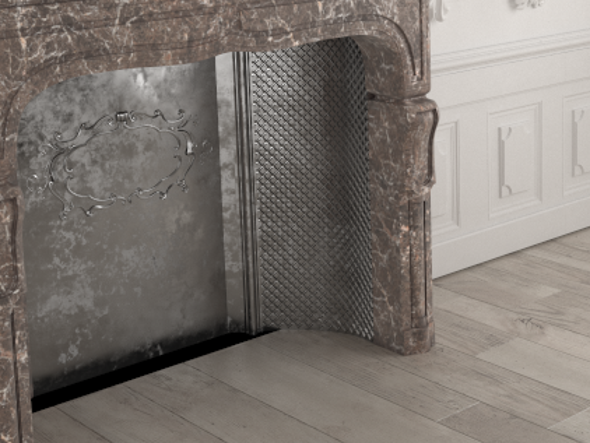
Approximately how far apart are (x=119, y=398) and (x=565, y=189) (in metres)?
2.10

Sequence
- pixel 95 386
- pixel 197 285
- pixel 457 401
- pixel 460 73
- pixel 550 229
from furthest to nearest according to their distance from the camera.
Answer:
pixel 550 229, pixel 460 73, pixel 197 285, pixel 95 386, pixel 457 401

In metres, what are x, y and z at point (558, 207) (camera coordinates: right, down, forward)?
(1.04, -0.05, 4.86)

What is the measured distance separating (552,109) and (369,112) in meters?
1.28

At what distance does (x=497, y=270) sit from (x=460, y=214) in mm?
250

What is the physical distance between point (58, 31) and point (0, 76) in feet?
0.57

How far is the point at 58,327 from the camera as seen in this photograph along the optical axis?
3.70 meters

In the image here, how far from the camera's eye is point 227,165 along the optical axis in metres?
3.95

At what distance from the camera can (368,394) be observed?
359 cm

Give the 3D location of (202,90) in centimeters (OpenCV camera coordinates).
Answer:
(-29, -41, 384)

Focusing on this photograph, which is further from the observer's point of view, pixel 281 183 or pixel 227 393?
pixel 281 183

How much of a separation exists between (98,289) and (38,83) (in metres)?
1.04

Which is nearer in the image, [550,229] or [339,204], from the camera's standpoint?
[339,204]

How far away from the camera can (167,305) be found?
12.9ft

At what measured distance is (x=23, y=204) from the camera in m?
2.88

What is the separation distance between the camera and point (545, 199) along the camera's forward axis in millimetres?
4818

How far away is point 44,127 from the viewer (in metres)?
3.53

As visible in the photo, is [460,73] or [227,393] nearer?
[227,393]

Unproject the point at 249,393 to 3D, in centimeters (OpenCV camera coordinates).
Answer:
(-13, 49, 364)

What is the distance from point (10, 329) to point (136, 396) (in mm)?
760

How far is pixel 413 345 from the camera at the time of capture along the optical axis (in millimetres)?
3847

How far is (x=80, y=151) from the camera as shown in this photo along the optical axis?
362cm

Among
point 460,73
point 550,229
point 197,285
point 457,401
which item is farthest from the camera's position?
point 550,229
